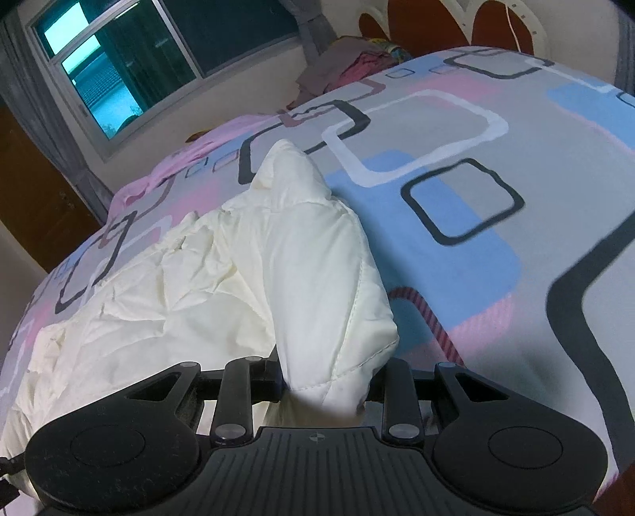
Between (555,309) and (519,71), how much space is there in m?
0.61

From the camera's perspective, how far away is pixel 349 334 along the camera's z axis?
9.7 centimetres

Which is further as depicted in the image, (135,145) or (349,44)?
(135,145)

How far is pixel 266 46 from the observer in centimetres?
151.4

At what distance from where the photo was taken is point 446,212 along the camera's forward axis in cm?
25.5

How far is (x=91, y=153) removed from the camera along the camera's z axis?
4.902 feet

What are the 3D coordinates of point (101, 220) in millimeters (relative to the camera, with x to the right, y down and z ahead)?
(-1541, -379, 1673)

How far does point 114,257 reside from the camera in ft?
1.68

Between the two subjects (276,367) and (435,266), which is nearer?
(276,367)

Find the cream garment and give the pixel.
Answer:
(318,278)

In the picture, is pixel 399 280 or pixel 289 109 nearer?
pixel 399 280

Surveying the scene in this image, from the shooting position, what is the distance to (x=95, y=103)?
134.6cm

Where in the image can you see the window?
(131, 68)

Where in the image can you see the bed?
(516,179)

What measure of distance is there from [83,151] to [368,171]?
7.076ft

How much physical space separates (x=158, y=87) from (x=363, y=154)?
1.90 metres

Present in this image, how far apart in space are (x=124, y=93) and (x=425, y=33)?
187.1 cm

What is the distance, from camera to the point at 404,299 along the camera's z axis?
215 millimetres

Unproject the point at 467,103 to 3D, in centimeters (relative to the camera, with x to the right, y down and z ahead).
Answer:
(24.8, -28.3, 38.7)

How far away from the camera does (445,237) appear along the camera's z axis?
0.24m
